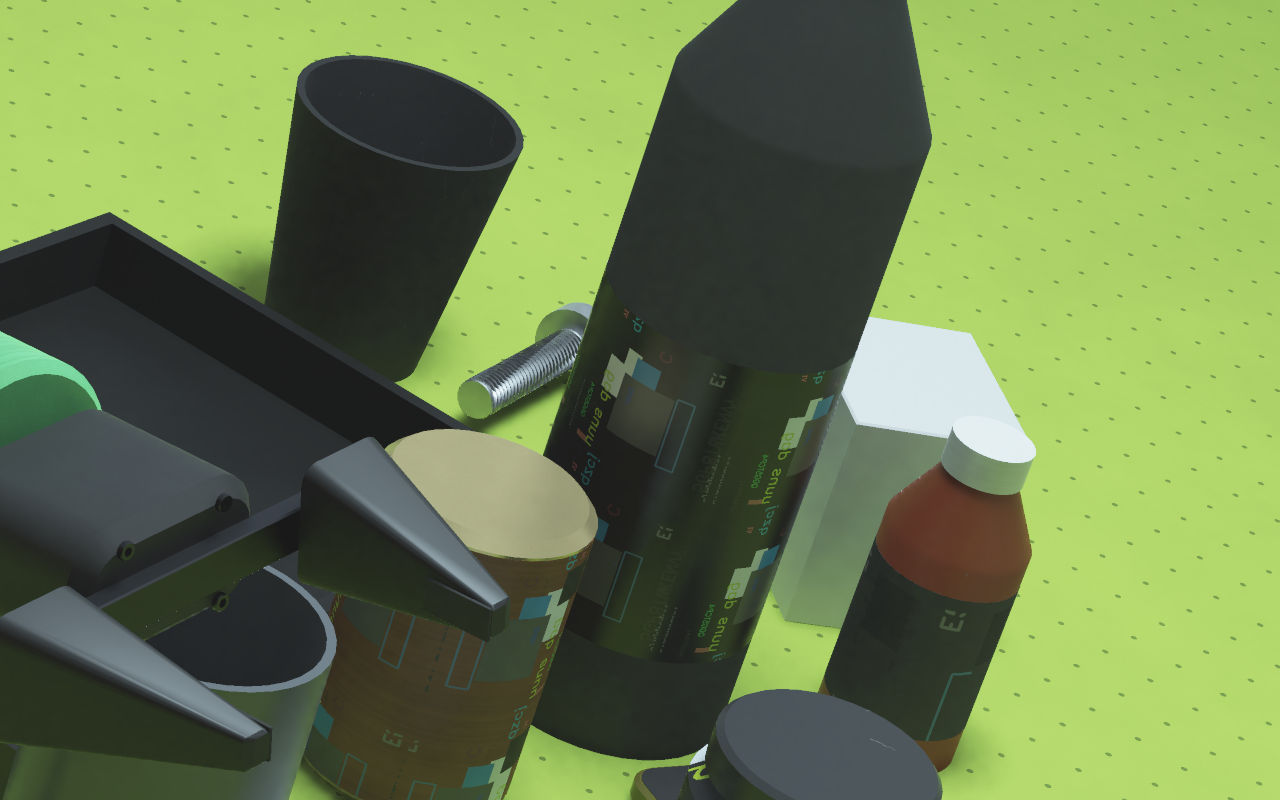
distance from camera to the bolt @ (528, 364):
1.87 m
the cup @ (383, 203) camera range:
1.82 m
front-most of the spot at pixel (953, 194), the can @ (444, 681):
The can @ (444, 681)
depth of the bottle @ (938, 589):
1.70 m
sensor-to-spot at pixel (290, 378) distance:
1.83 m
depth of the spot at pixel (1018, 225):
2.17 m
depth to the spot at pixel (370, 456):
1.24 m
